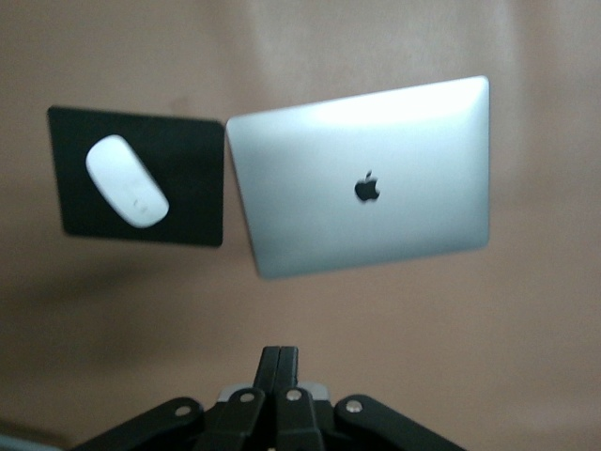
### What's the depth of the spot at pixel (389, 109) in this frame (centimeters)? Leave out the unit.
41.7

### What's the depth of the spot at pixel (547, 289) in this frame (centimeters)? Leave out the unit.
50.1

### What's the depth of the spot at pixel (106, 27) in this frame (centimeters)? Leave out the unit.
39.1

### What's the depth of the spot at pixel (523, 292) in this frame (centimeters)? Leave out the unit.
50.2

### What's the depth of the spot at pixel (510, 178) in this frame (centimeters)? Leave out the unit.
44.9

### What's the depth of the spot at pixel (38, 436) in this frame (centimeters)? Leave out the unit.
58.2

